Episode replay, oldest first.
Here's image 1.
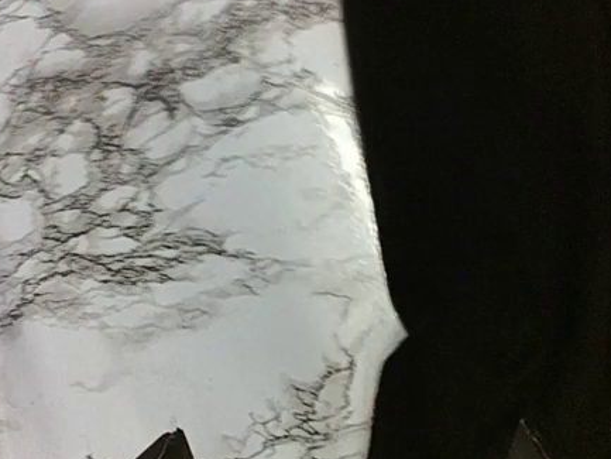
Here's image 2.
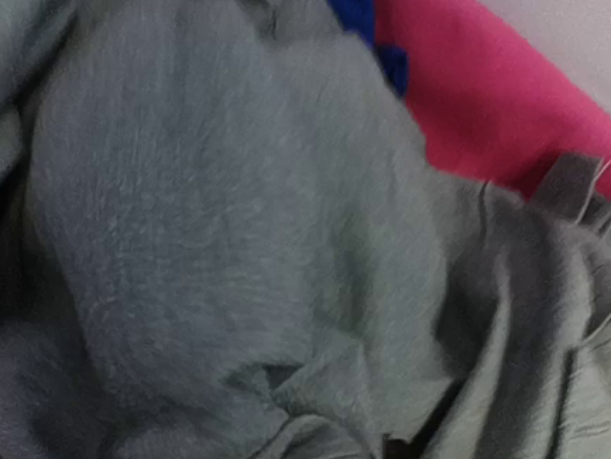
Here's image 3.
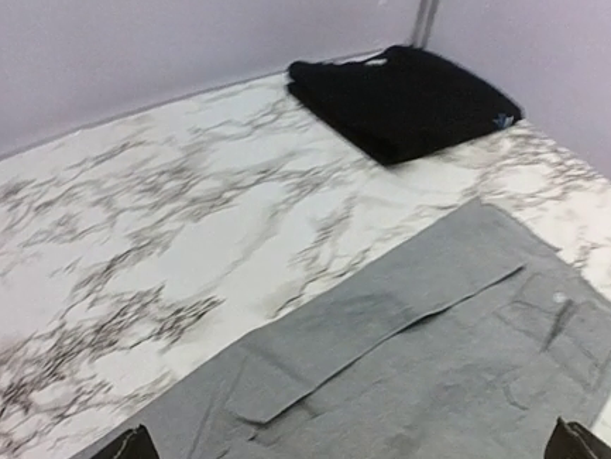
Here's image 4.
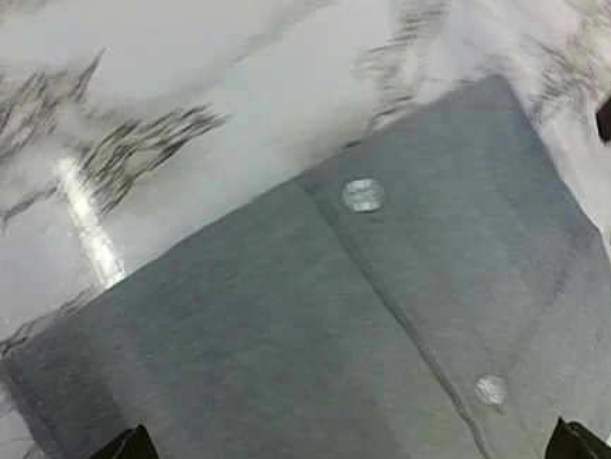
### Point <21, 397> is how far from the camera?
Approx. 132 mm

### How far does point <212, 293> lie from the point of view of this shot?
Approx. 163 mm

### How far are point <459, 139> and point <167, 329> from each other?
Approx. 166 mm

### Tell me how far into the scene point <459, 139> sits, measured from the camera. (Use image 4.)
Approx. 230 mm

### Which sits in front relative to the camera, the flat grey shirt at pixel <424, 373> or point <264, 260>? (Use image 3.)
The flat grey shirt at pixel <424, 373>

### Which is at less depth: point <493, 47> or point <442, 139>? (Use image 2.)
Point <493, 47>

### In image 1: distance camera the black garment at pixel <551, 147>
Approx. 205 mm

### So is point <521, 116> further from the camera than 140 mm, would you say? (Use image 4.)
Yes

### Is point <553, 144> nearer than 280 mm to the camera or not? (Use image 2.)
Yes

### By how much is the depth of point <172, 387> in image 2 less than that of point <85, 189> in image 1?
142 mm

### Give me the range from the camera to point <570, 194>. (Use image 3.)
Approx. 564 mm

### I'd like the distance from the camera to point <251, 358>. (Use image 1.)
Approx. 211 mm

